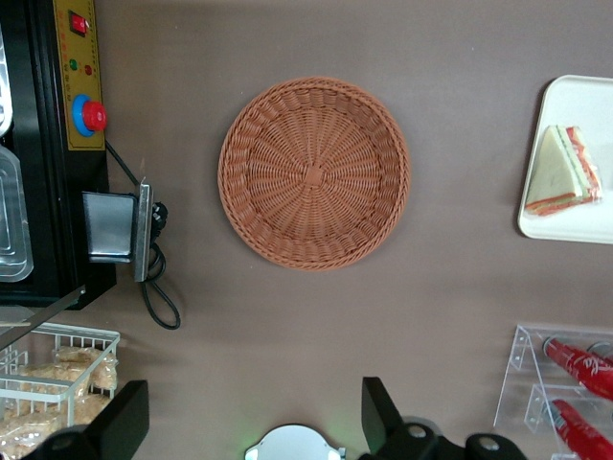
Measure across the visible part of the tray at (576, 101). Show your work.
True size ≈ 27.4 cm
Edges: (565, 76), (565, 240)
Apparent size = 240 − 76 = 164 px
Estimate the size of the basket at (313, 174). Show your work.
True size ≈ 29.5 cm
Edges: (218, 173), (410, 173)
Apparent size = 410 − 218 = 192 px
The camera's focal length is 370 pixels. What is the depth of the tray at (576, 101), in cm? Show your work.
Distance from the camera = focal length × true size / apparent size = 370 × 27.4 / 164 = 61.8 cm
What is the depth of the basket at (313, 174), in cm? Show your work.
Distance from the camera = focal length × true size / apparent size = 370 × 29.5 / 192 = 56.8 cm
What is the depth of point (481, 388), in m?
0.720
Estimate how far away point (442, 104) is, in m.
0.601
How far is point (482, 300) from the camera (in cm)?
67.9
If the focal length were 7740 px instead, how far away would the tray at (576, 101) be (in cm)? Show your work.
Distance from the camera = focal length × true size / apparent size = 7740 × 27.4 / 164 = 1293.1 cm
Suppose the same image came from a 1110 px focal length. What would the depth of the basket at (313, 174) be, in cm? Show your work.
Distance from the camera = focal length × true size / apparent size = 1110 × 29.5 / 192 = 170.5 cm
